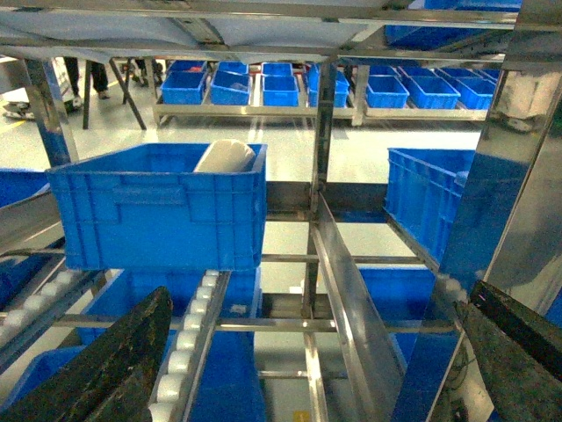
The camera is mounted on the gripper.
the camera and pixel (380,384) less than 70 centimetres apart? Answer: Yes.
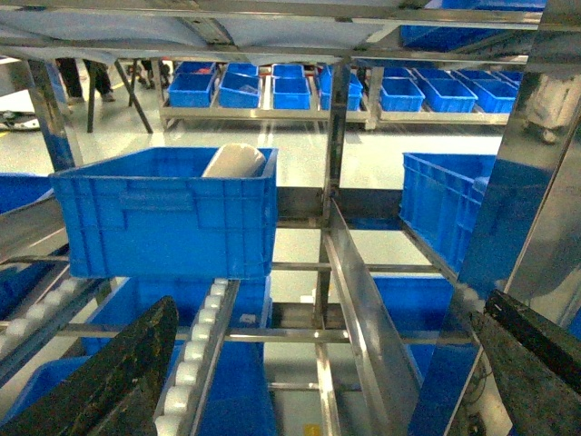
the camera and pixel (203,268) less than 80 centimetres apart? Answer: Yes.
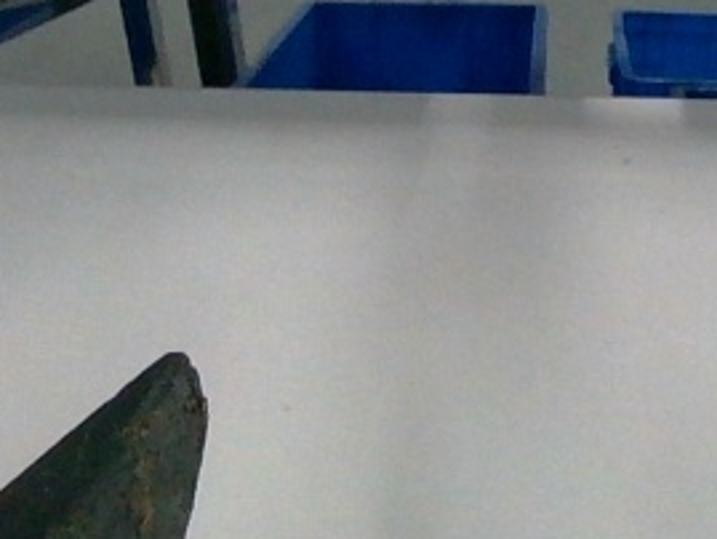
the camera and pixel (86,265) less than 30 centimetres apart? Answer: No.
